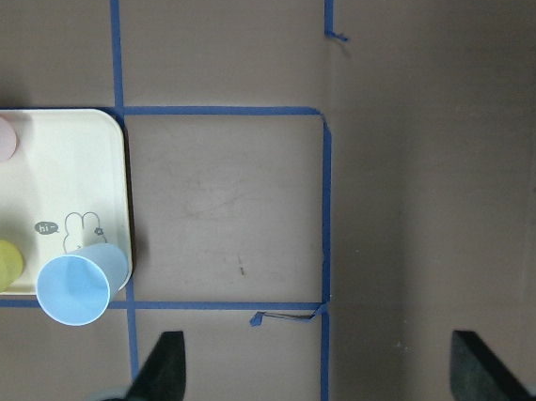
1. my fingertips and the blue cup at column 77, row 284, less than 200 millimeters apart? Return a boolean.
False
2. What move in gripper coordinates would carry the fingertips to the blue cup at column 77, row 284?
Left: 256 millimeters, then down: 95 millimeters, then forward: 334 millimeters
